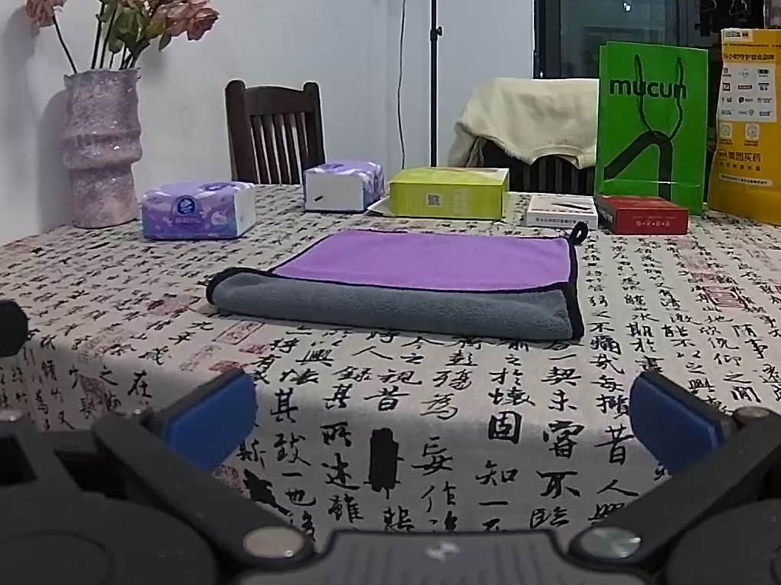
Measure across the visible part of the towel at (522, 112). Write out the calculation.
Actual size ≈ 26.0 cm
Edge pixels: (522, 161), (523, 78)
Size in pixels = √((523 - 522)² + (161 - 78)²) = 83 px
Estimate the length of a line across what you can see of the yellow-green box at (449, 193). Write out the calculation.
Actual size ≈ 16.6 cm
Edge pixels: (390, 192), (507, 194)
Size in pixels = √((507 - 390)² + (194 - 192)²) = 117 px
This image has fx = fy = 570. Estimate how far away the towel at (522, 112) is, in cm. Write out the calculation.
Depth = focal length · actual size / size in pixels = 570 · 26.0 / 83 = 178.6 cm
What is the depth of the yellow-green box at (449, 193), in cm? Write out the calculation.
Depth = focal length · actual size / size in pixels = 570 · 16.6 / 117 = 80.9 cm
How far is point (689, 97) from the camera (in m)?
0.81
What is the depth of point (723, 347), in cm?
37.0
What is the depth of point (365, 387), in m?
0.33
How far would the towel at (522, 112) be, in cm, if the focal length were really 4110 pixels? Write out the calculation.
Depth = focal length · actual size / size in pixels = 4110 · 26.0 / 83 = 1287.5 cm
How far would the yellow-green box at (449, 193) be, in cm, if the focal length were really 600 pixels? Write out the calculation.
Depth = focal length · actual size / size in pixels = 600 · 16.6 / 117 = 85.1 cm
